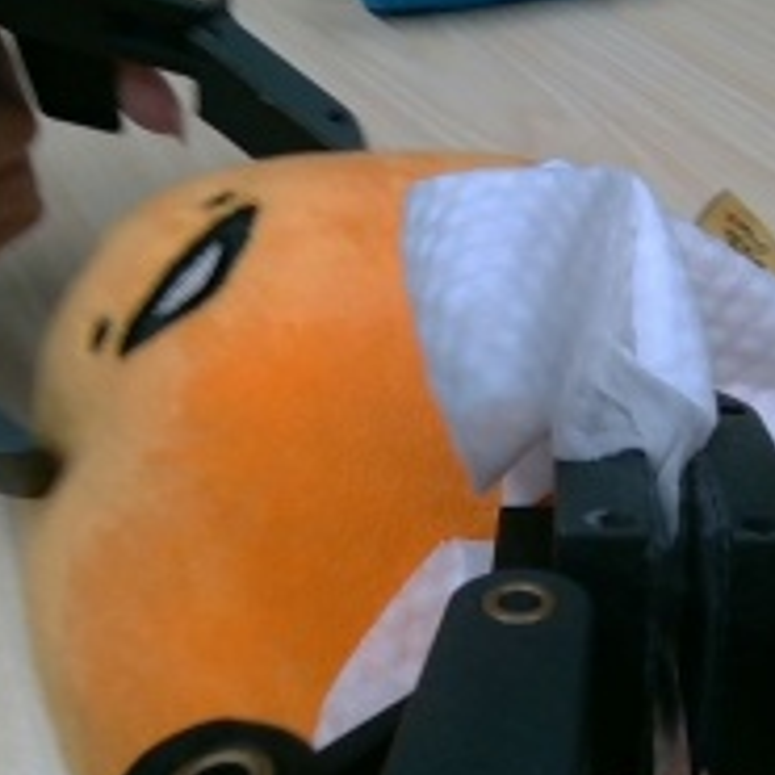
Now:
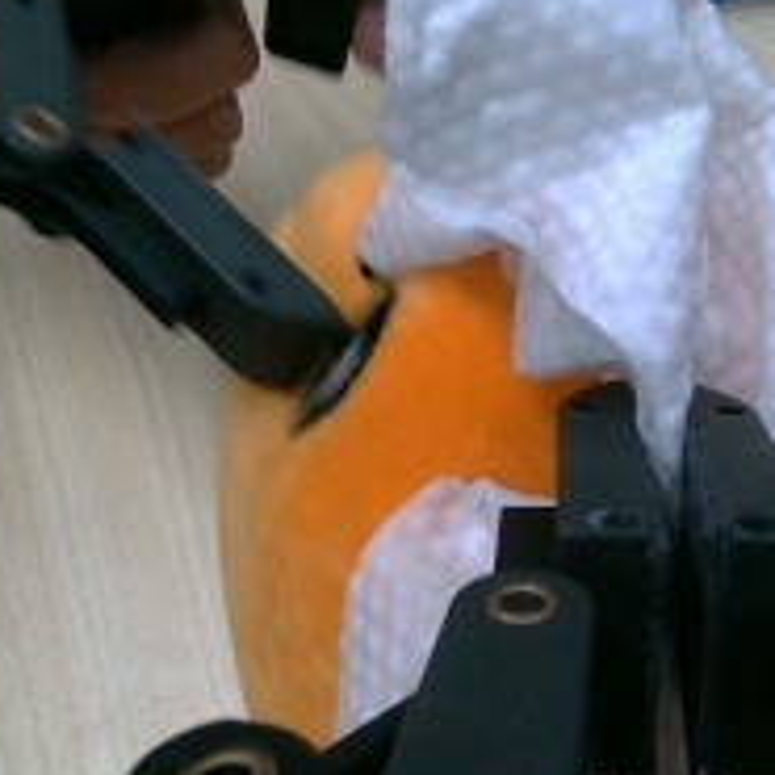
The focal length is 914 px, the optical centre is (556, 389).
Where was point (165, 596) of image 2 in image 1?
out of view
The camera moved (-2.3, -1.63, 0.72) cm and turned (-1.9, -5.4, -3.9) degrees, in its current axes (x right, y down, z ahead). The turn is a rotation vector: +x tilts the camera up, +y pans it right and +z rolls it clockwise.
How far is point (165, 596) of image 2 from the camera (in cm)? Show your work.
In image 1: out of view, so can't triangulate
Depth by eye ≈ 20.1 cm
